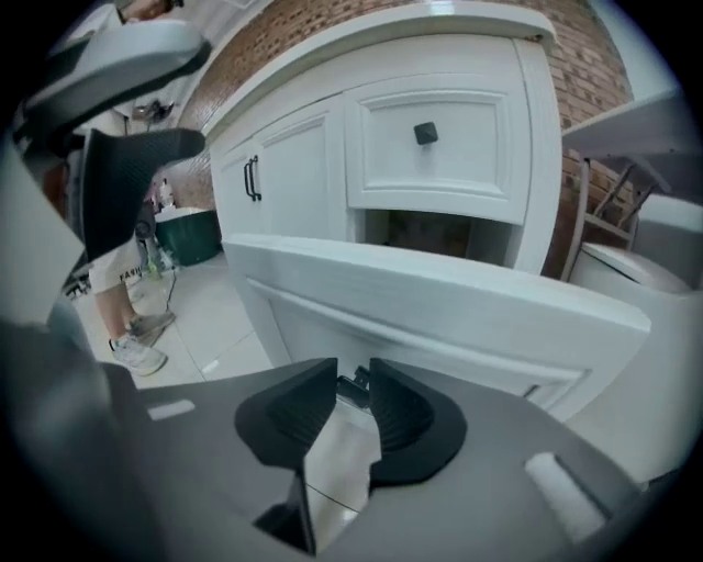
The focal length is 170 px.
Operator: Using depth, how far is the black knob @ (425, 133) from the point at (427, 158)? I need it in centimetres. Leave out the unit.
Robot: 3.7
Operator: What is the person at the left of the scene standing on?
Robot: The person is standing on a light-coloured tiled floor.
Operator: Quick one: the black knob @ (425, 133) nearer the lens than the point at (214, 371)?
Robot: yes
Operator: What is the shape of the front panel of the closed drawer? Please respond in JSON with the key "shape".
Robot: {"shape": "rectangular"}
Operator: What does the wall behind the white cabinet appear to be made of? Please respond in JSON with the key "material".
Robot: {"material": "brick"}
